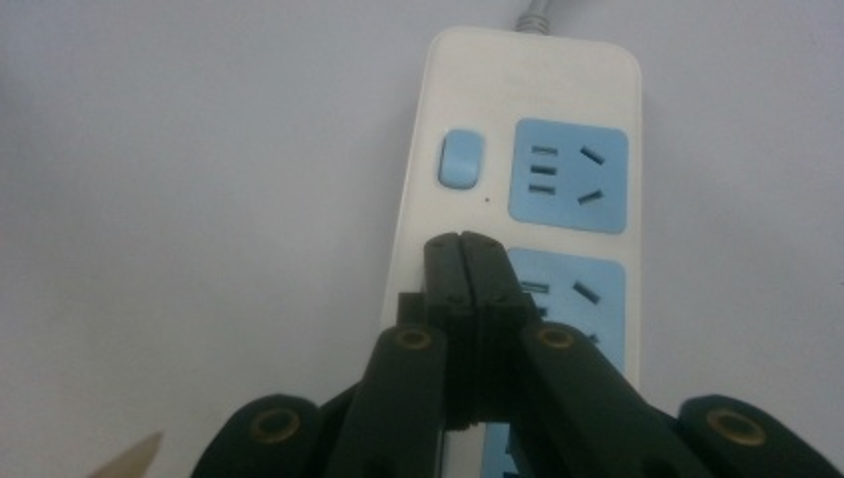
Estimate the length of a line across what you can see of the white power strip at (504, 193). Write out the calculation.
Real span ≈ 6.9 cm
Endpoints: (407, 177), (639, 217)
Span in pixels = √((639 - 407)² + (217 - 177)²) = 235 px
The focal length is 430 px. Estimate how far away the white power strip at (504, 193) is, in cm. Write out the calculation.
Distance from the camera = focal length · real span / span in pixels = 430 · 6.9 / 235 = 12.6 cm
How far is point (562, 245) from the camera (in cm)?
12.4
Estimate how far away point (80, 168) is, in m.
0.165
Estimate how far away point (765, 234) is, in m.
0.156
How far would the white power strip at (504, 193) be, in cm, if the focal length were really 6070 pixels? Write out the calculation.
Distance from the camera = focal length · real span / span in pixels = 6070 · 6.9 / 235 = 178.2 cm
